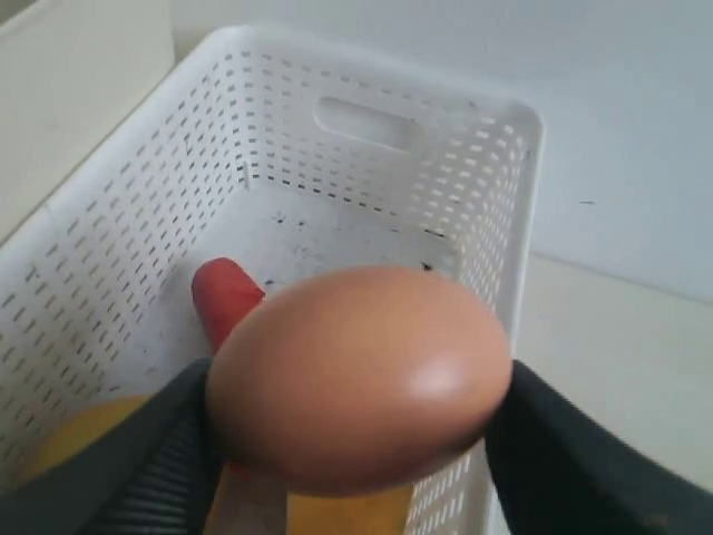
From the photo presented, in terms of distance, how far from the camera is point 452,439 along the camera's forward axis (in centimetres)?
9.1

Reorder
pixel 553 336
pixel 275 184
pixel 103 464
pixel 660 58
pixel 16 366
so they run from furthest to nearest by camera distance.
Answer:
pixel 275 184 > pixel 553 336 > pixel 660 58 > pixel 16 366 > pixel 103 464

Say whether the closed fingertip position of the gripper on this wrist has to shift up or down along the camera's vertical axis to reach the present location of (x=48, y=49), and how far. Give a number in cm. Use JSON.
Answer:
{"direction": "up", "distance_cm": 8.4}

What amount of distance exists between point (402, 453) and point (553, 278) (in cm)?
21.7

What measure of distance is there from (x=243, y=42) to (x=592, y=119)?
15.1cm

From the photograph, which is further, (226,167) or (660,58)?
(226,167)

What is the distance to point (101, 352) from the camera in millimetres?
215

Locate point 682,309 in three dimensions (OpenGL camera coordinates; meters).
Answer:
(0.165, -0.032, -0.279)

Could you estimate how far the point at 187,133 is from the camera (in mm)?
228

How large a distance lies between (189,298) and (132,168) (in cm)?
7.4

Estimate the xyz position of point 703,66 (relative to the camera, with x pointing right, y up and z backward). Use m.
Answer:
(0.126, 0.064, -0.199)

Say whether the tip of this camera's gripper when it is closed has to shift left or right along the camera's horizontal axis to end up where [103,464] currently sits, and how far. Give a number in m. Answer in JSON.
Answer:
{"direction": "left", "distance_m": 0.034}

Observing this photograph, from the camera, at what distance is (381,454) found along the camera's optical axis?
8.7cm

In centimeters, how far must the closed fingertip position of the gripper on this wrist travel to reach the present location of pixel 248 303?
10.7

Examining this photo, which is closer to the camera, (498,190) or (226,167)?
(498,190)

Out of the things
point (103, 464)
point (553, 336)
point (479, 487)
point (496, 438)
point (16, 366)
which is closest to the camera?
point (103, 464)

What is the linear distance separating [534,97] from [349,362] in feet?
0.587

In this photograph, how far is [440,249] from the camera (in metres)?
0.282

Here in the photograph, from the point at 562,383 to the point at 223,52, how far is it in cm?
20.7

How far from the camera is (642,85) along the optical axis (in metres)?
0.211

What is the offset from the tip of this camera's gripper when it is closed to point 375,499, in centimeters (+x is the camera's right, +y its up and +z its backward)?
(0.7, -3.8, -3.1)

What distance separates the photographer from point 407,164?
261mm

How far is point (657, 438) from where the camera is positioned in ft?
0.769

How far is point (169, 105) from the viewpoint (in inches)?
8.29

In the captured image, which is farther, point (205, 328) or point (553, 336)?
point (553, 336)

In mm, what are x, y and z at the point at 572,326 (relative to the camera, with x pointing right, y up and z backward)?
(105, -39, -265)

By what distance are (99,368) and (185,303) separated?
4.5 cm
